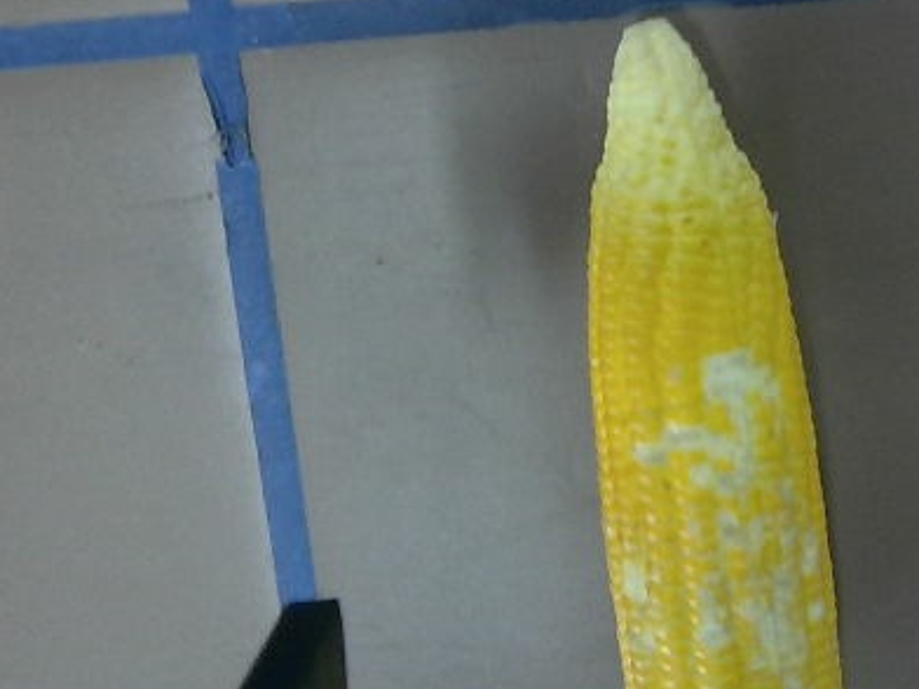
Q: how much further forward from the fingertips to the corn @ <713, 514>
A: In the pointing direction, the distance still to close between the jaws and the corn @ <713, 514> is 3.6 centimeters.
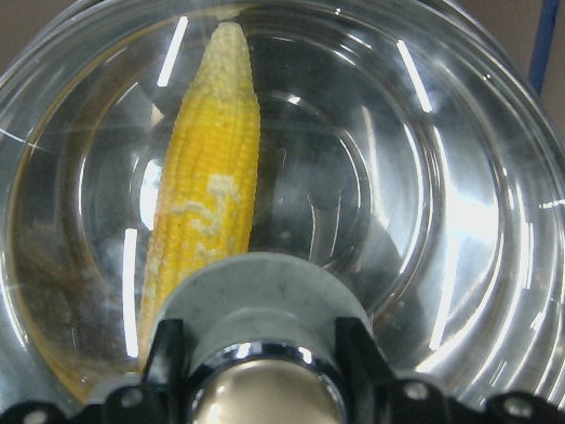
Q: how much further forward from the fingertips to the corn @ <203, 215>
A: In the pointing direction, the distance still to close between the jaws and the corn @ <203, 215> is 7.1 centimeters.
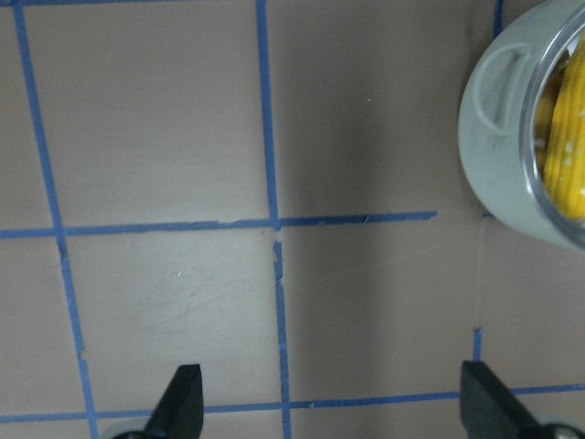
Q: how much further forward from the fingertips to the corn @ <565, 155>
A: In the pointing direction, the distance still to close between the jaws and the corn @ <565, 155> is 25.8 centimeters.
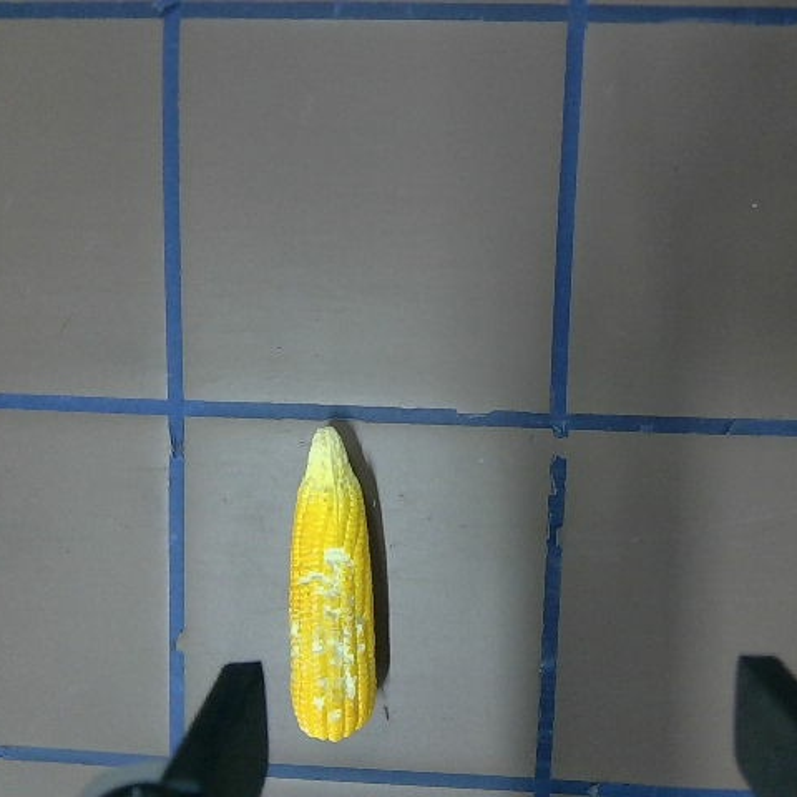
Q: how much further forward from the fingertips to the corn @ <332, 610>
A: In the pointing direction, the distance still to close between the jaws and the corn @ <332, 610> is 28.7 centimeters.
